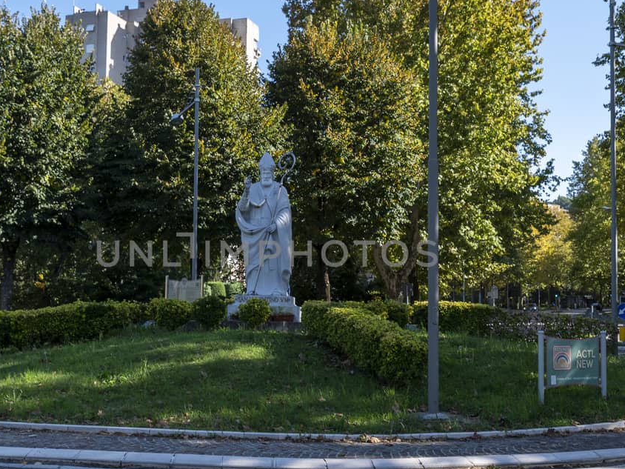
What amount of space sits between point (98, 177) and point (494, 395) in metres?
22.3

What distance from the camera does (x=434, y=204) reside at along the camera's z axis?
37.4ft

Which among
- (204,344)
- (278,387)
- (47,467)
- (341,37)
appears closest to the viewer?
(47,467)

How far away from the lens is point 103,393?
11676 millimetres

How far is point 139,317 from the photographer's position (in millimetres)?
19591

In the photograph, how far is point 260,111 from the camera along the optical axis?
30891 mm

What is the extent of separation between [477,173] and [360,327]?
839 inches

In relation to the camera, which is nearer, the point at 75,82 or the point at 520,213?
the point at 75,82

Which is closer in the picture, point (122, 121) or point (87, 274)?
point (122, 121)

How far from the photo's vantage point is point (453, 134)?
3380cm

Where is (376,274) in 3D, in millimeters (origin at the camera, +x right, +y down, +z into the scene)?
(3486, 2212, 42522)

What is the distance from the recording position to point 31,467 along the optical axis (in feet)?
26.9

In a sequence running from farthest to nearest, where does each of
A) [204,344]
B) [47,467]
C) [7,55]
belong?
[7,55], [204,344], [47,467]

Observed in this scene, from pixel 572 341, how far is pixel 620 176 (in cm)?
4025

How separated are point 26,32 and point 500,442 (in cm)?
2621

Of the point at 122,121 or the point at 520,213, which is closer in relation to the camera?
the point at 122,121

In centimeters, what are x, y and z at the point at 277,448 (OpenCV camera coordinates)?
(-43, 260, 926)

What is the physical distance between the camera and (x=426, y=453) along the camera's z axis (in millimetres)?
9195

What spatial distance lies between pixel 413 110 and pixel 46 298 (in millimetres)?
25330

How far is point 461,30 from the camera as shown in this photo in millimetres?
34196

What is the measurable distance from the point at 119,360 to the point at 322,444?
5.42 metres

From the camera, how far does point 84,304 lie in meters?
18.8

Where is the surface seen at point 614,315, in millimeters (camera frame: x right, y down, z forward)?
(8217, 2215, 21494)
